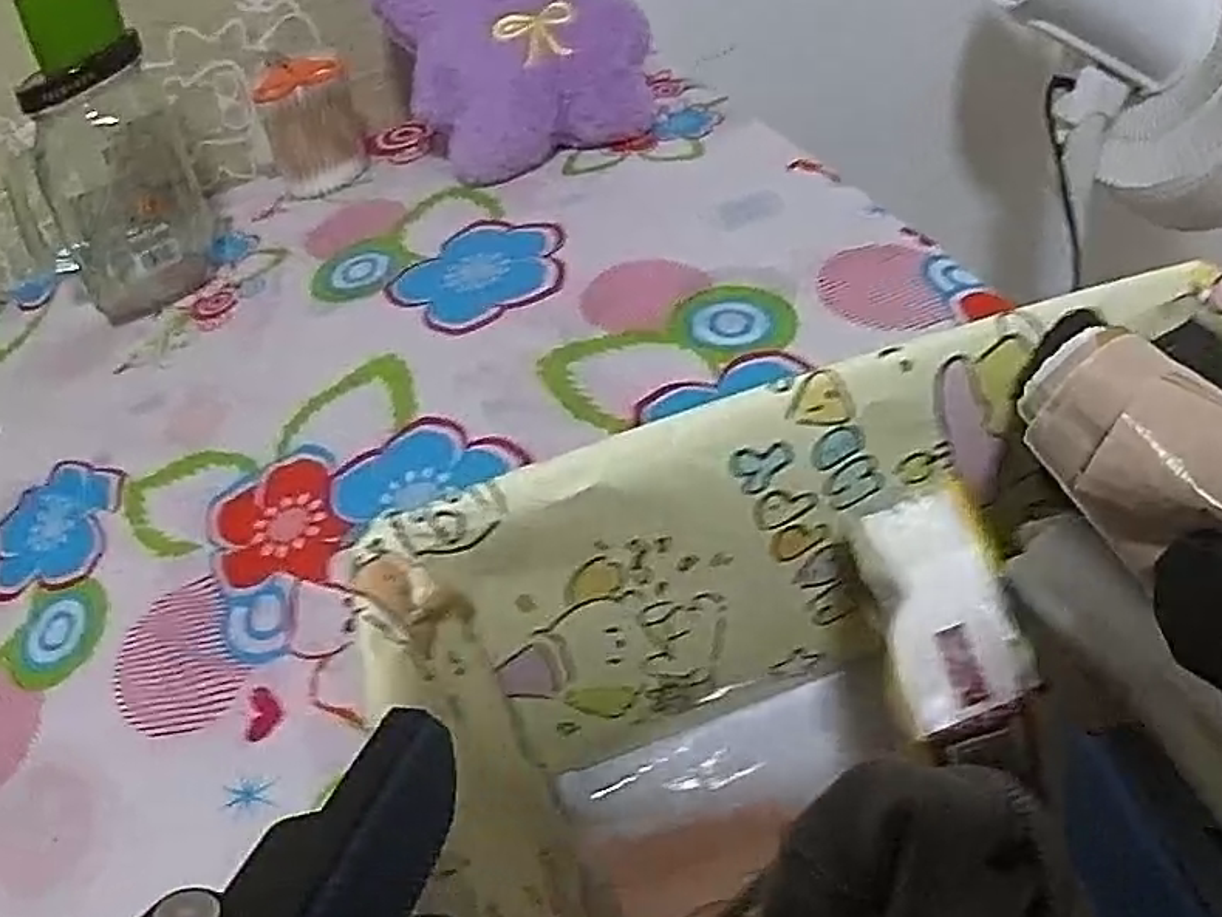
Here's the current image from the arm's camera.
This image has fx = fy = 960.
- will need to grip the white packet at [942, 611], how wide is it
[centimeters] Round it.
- approximately 2 centimeters
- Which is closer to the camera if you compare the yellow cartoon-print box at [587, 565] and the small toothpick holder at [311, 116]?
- the yellow cartoon-print box
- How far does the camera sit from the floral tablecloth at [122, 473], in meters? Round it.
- approximately 0.33 meters
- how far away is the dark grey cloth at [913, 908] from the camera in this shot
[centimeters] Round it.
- approximately 12 centimeters
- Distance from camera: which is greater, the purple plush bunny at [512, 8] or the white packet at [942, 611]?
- the purple plush bunny
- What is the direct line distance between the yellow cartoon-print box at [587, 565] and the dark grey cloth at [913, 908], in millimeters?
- approximately 88 millimeters
